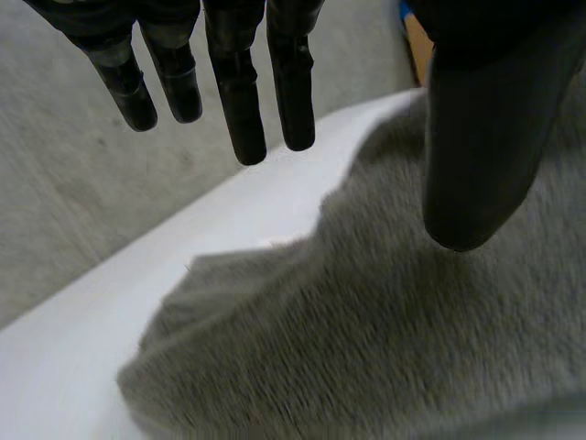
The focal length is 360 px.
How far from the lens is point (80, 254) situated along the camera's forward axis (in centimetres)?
50.5

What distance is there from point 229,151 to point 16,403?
20.38 inches

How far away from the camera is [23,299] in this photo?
0.456 meters

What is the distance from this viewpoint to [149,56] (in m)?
0.583

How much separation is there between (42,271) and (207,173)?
0.987 ft

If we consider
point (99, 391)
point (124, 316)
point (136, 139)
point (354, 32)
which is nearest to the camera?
point (99, 391)

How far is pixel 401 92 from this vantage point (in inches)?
48.89

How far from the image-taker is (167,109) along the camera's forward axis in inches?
23.77

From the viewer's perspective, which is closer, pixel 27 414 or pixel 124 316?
pixel 27 414

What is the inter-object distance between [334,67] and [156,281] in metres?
0.794

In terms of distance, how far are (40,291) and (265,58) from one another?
603 mm

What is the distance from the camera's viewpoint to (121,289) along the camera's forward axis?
0.398 metres

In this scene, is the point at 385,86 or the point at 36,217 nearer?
the point at 36,217

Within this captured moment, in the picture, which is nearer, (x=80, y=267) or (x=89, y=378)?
(x=89, y=378)

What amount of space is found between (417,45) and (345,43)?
0.387m

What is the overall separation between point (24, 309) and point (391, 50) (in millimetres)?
1207

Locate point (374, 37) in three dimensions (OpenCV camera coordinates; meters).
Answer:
(0.249, -0.579, 1.112)

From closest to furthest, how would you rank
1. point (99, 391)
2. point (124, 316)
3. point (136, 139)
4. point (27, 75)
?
point (99, 391) < point (124, 316) < point (27, 75) < point (136, 139)

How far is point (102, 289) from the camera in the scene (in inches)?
16.68

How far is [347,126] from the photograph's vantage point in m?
0.714

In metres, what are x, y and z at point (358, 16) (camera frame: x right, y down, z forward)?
(0.189, -0.605, 1.048)

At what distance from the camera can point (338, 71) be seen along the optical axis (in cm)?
97.0

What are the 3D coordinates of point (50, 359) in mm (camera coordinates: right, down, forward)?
(-212, 119, 311)
